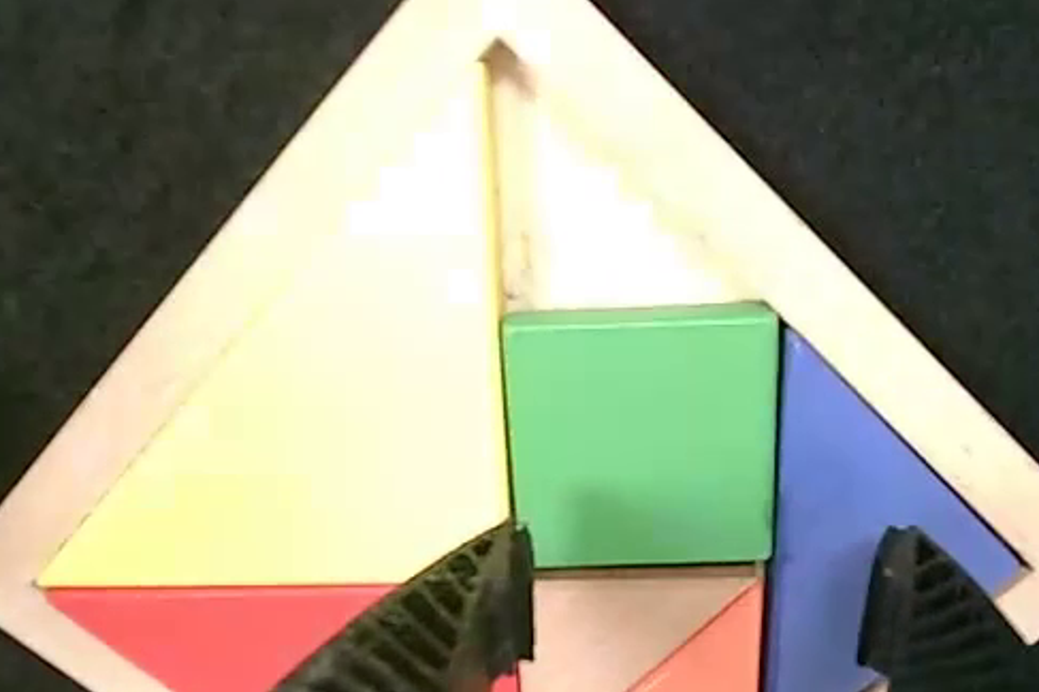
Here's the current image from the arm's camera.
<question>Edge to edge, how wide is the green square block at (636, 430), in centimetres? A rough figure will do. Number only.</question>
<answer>4</answer>
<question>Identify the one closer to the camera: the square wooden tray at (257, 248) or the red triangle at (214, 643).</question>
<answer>square wooden tray</answer>
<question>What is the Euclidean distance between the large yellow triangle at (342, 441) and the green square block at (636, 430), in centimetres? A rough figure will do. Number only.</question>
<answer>4</answer>
